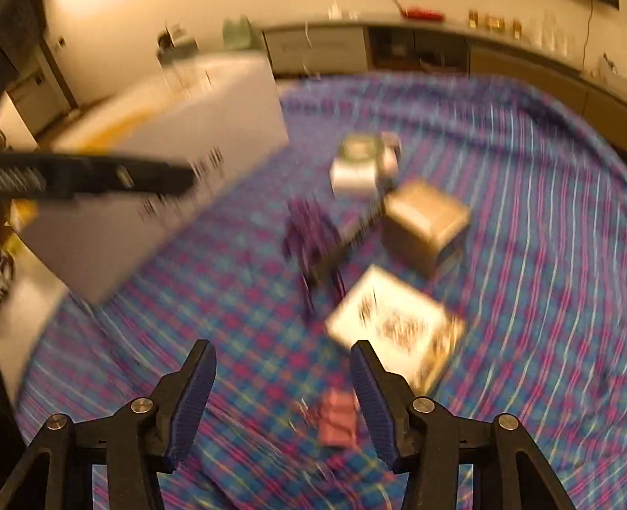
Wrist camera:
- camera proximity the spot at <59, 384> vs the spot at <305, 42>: The spot at <59, 384>.
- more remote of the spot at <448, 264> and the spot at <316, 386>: The spot at <448, 264>.
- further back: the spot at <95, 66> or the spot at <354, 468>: The spot at <95, 66>.
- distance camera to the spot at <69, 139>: 307 millimetres.
